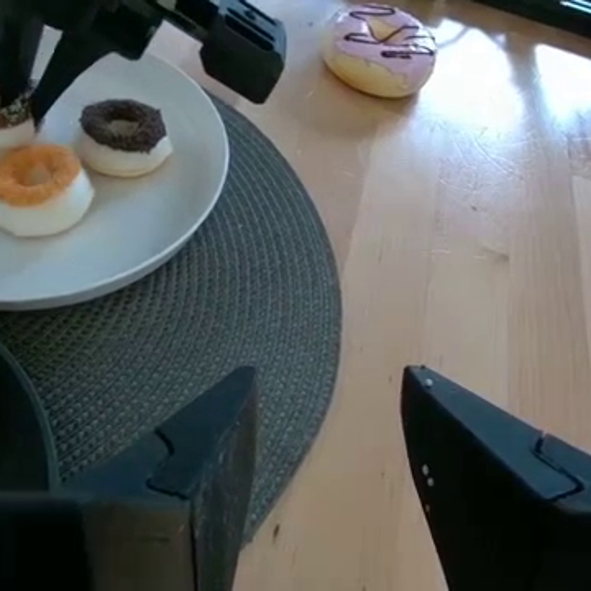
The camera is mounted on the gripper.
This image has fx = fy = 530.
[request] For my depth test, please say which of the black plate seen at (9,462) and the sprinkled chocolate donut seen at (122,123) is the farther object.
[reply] Comparing how far the black plate seen at (9,462) and the sprinkled chocolate donut seen at (122,123) are from the camera, the farther is the sprinkled chocolate donut.
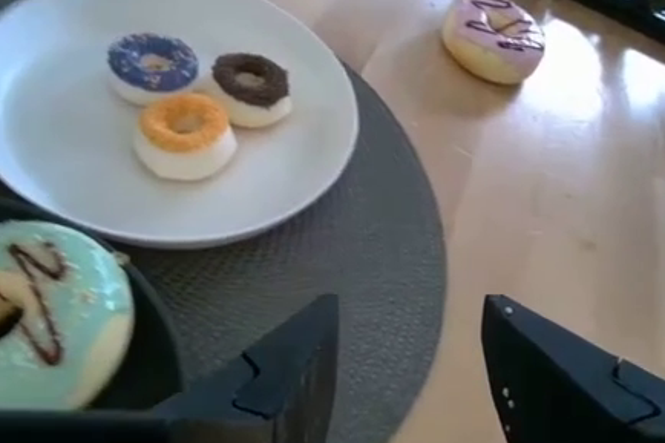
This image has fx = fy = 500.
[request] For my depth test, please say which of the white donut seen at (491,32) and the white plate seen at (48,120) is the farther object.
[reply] Comparing how far the white donut seen at (491,32) and the white plate seen at (48,120) are from the camera, the farther is the white donut.
